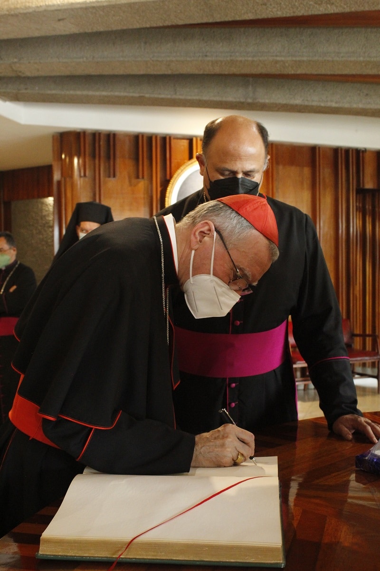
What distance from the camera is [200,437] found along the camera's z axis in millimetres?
1410

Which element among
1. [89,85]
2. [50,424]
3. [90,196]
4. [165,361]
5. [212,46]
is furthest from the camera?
[90,196]

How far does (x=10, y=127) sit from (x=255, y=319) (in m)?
5.97

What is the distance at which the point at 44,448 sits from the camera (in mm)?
1377

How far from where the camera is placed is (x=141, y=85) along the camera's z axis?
6.15 meters

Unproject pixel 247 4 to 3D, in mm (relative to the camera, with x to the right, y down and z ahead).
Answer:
(433, -2108, 4137)

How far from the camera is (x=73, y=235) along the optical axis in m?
5.32

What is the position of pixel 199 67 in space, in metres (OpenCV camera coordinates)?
(0.09, -2.15, 5.43)

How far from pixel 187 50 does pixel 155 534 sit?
4988 millimetres

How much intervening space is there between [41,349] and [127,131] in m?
6.30

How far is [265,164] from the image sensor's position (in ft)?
7.61

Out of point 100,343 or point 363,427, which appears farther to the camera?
point 363,427

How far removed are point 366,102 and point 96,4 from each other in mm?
3561

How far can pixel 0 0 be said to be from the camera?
449 cm

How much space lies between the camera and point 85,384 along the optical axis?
1.29m

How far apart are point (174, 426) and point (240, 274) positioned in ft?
1.55

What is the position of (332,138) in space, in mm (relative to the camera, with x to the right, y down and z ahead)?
(2016, -2077, 7812)

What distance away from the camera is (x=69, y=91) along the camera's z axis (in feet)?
20.4

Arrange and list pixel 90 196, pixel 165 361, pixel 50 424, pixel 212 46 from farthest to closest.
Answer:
1. pixel 90 196
2. pixel 212 46
3. pixel 165 361
4. pixel 50 424

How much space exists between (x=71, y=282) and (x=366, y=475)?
876 mm

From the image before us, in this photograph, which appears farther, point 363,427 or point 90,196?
point 90,196

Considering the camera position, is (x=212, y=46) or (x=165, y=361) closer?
(x=165, y=361)

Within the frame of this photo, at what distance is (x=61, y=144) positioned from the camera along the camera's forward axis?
745 centimetres
